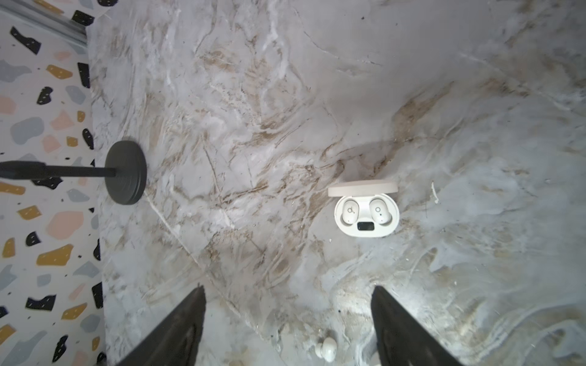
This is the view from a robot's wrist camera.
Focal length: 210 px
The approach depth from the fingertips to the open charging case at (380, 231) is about 9.1 centimetres.
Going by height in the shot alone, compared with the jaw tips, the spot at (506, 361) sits lower.
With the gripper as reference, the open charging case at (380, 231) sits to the right.
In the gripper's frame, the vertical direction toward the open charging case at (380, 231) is down.
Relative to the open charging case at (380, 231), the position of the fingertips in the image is lower.
